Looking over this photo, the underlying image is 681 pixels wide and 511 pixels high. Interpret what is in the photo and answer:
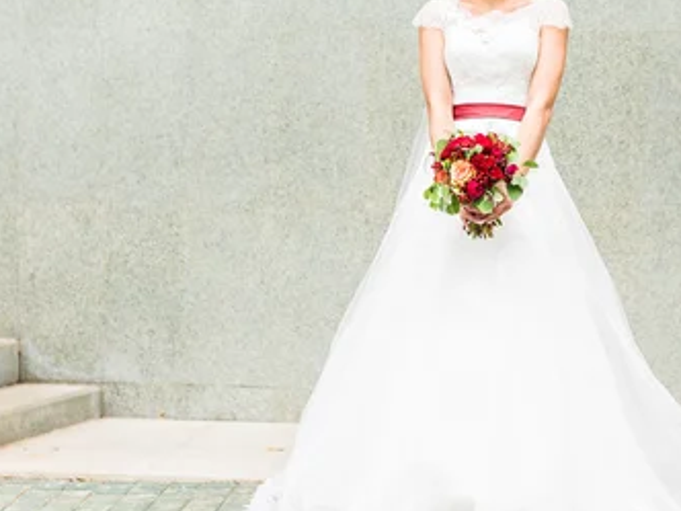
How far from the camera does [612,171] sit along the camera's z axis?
8.95 m

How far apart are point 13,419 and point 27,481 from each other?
3.10ft

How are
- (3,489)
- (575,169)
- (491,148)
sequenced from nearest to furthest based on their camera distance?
(491,148) < (3,489) < (575,169)

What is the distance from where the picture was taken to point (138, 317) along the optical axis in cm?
932

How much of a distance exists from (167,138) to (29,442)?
1.77 metres

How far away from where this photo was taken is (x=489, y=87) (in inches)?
262

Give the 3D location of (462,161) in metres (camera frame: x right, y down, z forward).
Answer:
(0.43, -0.33, 6.21)

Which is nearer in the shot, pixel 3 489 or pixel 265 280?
pixel 3 489

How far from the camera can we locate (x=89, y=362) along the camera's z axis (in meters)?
9.36

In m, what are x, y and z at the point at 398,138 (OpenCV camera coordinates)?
(0.30, -0.60, 9.07)

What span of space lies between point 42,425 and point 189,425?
79 centimetres

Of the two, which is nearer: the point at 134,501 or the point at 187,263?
the point at 134,501

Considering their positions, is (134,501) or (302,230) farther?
(302,230)

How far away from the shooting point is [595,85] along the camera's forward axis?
352 inches

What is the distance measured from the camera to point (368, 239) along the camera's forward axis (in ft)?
30.0

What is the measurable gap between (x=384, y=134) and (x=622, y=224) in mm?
1295

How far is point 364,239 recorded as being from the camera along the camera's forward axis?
9.14 m

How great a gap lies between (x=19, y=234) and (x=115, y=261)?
1.76ft

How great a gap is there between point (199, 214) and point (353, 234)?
804mm

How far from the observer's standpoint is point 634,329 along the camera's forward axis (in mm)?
8954

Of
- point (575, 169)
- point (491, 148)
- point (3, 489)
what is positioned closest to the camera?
point (491, 148)

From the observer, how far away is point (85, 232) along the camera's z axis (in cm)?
933

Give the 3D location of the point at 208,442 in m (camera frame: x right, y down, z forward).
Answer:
(-0.63, 0.89, 8.54)
